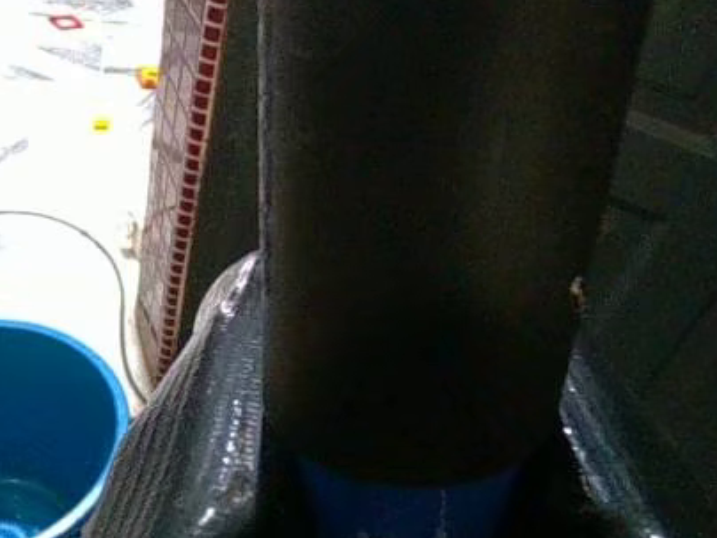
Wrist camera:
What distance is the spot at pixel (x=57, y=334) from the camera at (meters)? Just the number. 0.762
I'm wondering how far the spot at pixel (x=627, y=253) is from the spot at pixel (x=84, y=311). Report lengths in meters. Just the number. 0.787
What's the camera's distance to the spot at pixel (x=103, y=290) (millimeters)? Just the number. 1147
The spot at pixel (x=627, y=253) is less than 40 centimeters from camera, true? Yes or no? No
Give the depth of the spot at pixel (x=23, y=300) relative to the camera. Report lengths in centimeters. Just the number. 108.9
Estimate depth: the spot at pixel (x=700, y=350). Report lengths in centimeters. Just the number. 77.8
